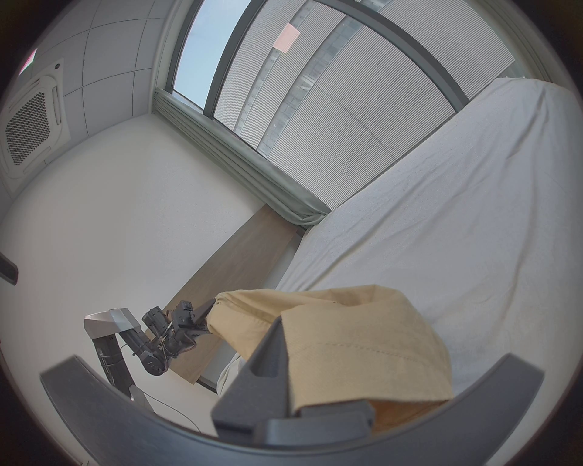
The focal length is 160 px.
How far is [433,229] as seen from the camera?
33.2cm

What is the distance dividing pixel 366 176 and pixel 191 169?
5.149ft

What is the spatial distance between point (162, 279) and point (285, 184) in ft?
3.800

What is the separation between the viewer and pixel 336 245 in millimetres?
776

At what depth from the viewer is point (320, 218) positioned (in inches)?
53.72

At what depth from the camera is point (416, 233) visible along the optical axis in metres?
0.382

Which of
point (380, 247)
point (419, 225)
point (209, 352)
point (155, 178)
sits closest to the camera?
point (419, 225)

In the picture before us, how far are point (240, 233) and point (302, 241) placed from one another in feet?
1.718

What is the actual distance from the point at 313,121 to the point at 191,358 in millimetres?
1757

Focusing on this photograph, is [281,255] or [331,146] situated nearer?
[331,146]

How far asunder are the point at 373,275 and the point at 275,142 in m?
1.281

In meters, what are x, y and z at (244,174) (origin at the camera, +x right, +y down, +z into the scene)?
(-0.428, -0.536, 1.349)

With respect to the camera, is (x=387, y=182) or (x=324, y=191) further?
(x=324, y=191)

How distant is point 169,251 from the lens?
901mm

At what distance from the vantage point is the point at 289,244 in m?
1.418

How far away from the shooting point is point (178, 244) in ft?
3.131

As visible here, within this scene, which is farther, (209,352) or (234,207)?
(234,207)

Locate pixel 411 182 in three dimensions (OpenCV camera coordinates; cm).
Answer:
(52.4, -22.2, 56.2)

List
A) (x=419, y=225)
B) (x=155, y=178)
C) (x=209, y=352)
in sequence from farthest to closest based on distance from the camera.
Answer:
(x=155, y=178) > (x=209, y=352) > (x=419, y=225)

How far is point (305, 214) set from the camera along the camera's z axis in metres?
1.397

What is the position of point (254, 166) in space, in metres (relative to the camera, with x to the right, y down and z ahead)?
(-0.321, -0.584, 1.281)

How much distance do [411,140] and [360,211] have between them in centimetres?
68.9

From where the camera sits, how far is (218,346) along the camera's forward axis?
0.746m
